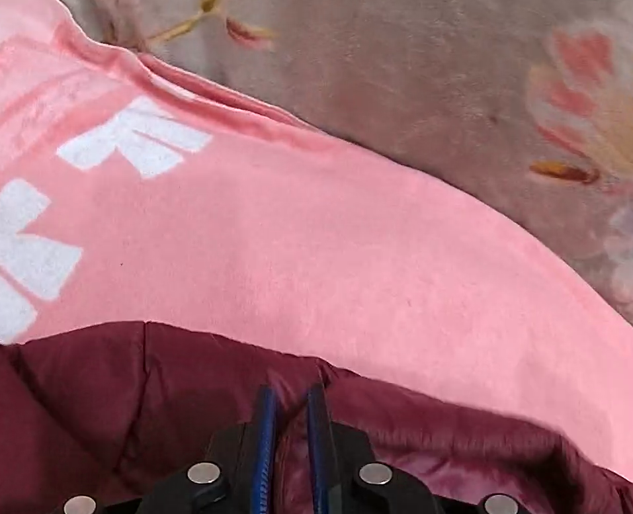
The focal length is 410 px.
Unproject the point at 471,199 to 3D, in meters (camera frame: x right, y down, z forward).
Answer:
(0.130, -0.049, 0.321)

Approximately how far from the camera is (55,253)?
202mm

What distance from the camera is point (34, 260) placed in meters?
0.19

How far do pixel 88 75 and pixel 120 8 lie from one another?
7.0cm

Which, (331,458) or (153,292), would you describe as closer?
(331,458)

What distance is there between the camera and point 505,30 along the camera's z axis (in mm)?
203

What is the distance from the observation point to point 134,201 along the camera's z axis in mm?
240

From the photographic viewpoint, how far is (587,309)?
0.31 m

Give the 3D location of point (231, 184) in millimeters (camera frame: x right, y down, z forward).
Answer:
(-58, -51, 273)

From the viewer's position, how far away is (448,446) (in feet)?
0.44

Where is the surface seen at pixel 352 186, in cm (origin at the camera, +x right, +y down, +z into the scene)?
(2.7, -5.3, 30.0)

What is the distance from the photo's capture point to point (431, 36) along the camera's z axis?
0.23m

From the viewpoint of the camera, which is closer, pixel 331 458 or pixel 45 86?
pixel 331 458

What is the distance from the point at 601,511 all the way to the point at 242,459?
179mm

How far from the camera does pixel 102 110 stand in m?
0.28

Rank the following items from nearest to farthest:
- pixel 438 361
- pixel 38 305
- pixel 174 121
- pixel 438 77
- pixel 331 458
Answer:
pixel 331 458 < pixel 38 305 < pixel 438 361 < pixel 438 77 < pixel 174 121

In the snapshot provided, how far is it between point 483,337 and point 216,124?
0.841 feet

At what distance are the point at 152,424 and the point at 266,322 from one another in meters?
0.10

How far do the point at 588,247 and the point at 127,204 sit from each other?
0.38 metres

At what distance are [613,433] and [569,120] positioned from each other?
23.4cm

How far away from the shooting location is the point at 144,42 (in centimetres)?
31.1

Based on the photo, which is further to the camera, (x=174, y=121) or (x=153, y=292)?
(x=174, y=121)

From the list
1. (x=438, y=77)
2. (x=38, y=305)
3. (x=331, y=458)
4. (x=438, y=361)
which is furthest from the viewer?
(x=438, y=77)
